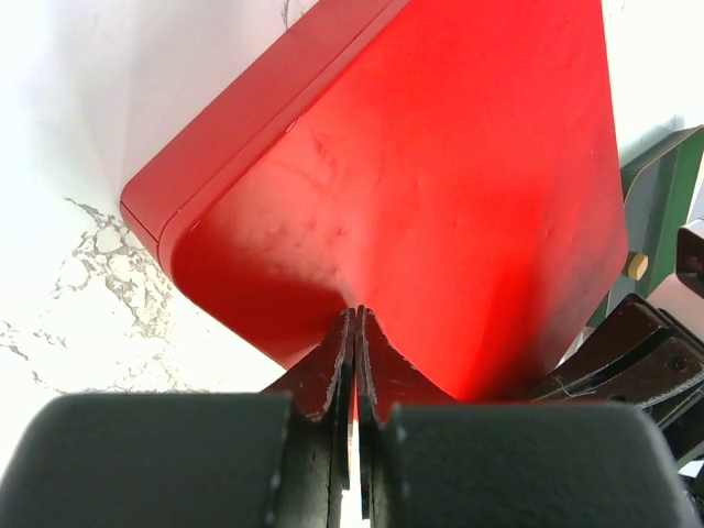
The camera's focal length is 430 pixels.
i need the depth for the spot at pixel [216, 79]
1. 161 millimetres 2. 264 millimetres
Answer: 1
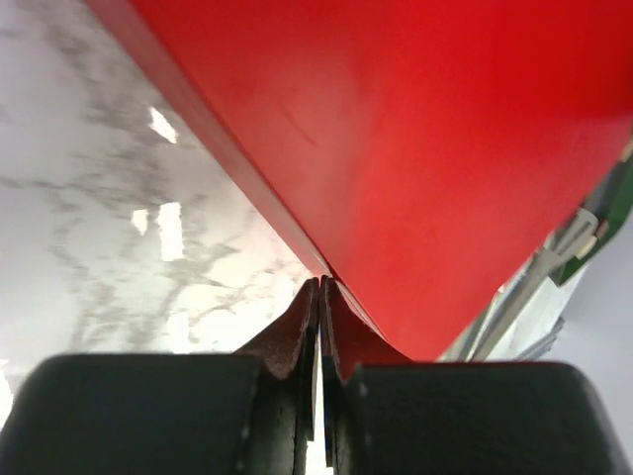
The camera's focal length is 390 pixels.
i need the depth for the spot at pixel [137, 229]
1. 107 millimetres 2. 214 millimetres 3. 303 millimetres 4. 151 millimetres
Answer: 4
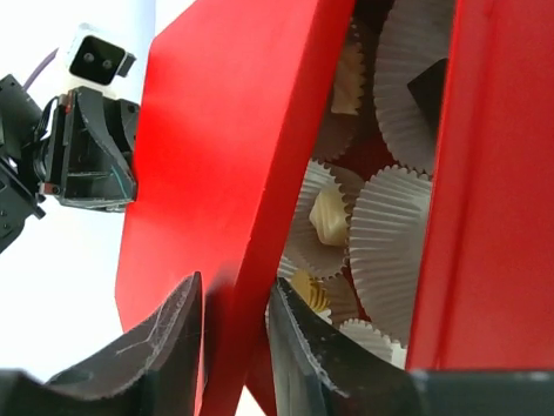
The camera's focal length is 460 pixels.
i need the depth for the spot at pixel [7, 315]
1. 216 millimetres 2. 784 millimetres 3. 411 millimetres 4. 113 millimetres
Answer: 2
